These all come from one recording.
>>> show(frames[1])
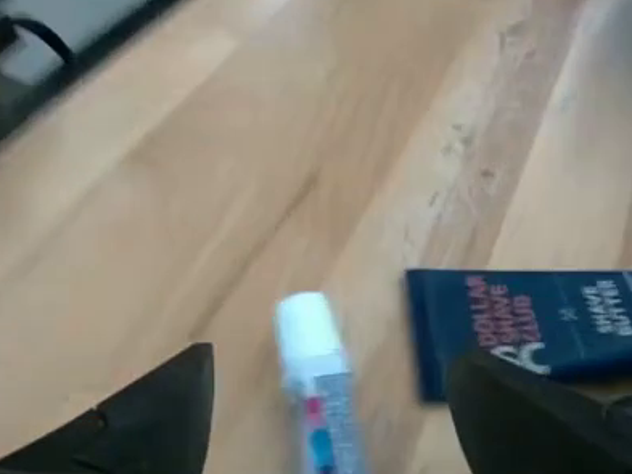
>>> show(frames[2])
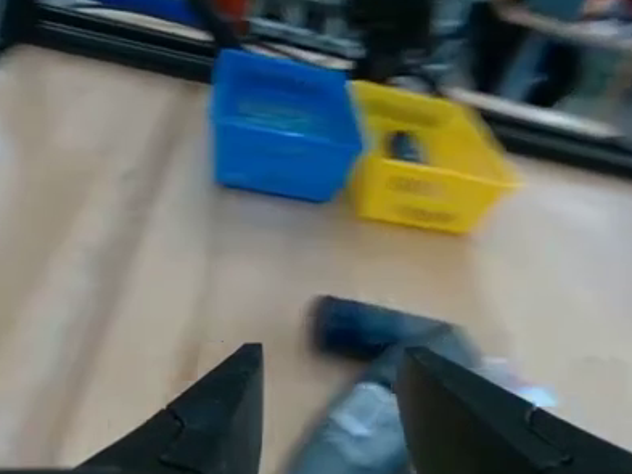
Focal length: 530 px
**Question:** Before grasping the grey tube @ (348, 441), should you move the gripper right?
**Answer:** yes

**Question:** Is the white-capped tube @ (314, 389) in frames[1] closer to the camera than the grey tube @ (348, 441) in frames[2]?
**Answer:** yes

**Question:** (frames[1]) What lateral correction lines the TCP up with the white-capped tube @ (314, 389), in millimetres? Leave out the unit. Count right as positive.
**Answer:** -2

